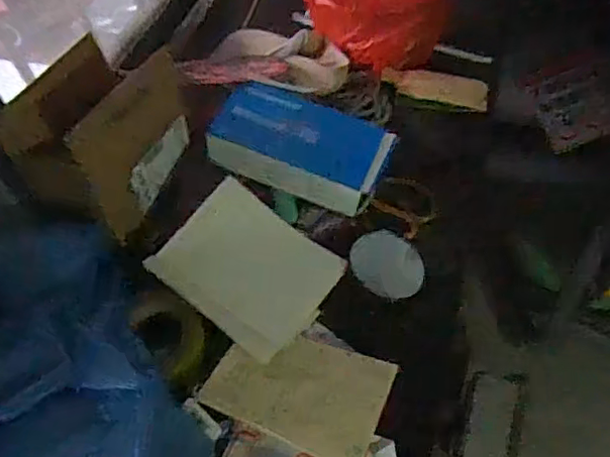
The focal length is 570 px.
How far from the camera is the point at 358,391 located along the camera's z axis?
23.94 inches

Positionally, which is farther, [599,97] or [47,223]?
[599,97]

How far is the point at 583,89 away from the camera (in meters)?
1.327

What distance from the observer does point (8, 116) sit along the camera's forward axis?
69.1 cm

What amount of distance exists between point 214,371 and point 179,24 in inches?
25.02

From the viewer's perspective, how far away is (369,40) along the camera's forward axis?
88.6 centimetres

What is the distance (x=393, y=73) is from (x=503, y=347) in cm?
84.8

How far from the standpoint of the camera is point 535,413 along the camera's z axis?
136.8cm

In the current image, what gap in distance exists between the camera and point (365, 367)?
620 mm

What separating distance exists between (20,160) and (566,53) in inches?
47.35

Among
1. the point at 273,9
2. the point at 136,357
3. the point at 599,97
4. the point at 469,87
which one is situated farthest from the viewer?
the point at 599,97

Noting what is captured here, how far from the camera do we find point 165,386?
0.609 metres

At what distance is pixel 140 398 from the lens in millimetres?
579

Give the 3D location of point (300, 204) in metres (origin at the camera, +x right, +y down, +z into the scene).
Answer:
(-0.005, -0.033, 0.789)

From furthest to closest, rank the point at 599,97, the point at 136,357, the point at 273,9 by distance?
the point at 599,97 → the point at 273,9 → the point at 136,357

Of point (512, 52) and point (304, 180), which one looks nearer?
point (304, 180)

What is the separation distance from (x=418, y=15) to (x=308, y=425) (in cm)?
62.8

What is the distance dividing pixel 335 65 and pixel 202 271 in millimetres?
405

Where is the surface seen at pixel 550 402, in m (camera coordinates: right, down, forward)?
(0.606, 0.428, 1.345)

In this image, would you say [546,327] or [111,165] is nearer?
[111,165]

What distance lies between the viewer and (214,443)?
1.950ft

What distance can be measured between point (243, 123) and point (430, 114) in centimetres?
30.4

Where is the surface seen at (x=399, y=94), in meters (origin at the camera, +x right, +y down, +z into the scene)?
(0.152, -0.214, 0.902)
